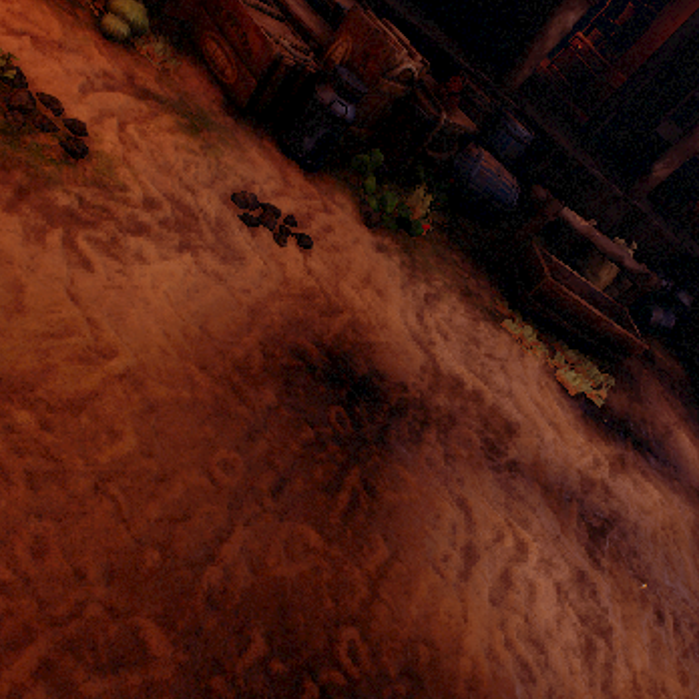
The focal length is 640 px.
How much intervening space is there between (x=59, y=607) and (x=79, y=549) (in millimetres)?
238

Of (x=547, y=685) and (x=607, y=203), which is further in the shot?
(x=607, y=203)

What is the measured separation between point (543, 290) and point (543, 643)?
12.5ft

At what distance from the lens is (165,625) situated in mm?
2185

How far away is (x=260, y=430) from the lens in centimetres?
324

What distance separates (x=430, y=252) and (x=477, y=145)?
6.06 feet

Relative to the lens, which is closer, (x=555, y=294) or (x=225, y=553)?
(x=225, y=553)

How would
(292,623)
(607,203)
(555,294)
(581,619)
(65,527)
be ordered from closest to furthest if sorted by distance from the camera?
(65,527) → (292,623) → (581,619) → (555,294) → (607,203)

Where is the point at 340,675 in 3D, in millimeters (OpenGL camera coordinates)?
(-39, -1352, -2522)

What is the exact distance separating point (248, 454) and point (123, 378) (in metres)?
0.70

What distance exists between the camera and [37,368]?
102 inches

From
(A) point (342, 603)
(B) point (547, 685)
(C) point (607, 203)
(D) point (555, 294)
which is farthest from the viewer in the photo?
(C) point (607, 203)

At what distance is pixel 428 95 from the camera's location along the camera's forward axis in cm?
661

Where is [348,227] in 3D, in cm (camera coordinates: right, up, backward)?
(-5, 99, -568)

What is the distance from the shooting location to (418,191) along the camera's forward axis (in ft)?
21.6

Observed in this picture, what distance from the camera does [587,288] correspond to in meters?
7.38

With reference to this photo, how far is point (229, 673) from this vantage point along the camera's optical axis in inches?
87.5

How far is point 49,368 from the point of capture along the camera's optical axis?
104 inches

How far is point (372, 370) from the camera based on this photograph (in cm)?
436

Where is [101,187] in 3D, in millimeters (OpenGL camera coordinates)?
(-1459, 926, -3727)

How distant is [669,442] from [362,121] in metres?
4.68

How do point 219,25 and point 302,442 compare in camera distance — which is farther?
point 219,25

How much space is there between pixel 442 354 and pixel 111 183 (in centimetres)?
272
